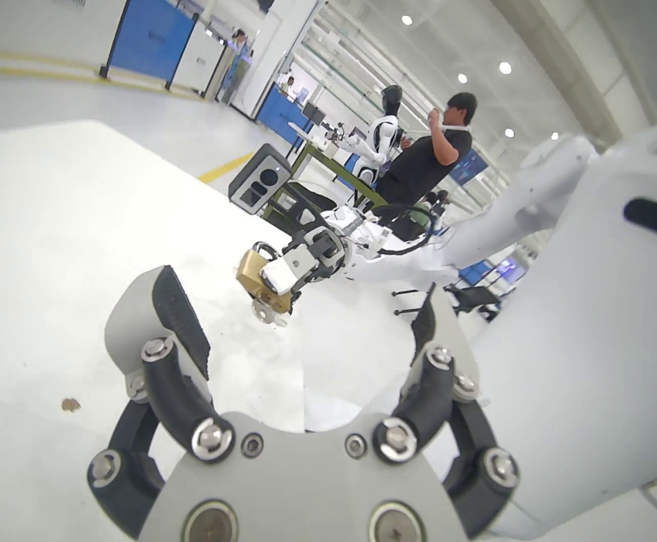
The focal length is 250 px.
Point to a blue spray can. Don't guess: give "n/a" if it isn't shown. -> n/a
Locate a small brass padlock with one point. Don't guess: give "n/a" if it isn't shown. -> x=252, y=268
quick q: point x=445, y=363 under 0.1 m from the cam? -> Yes
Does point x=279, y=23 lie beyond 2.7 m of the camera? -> Yes
